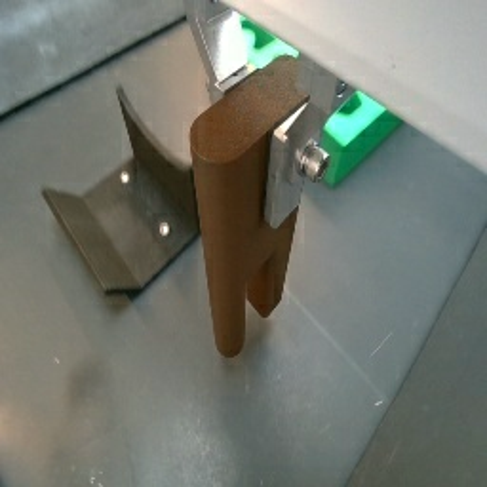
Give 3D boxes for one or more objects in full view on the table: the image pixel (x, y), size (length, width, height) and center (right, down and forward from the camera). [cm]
1. black metal bracket: [139, 217]; [11.6, 10.4, 5.7]; [-11.9, -2.8, 29.2] cm

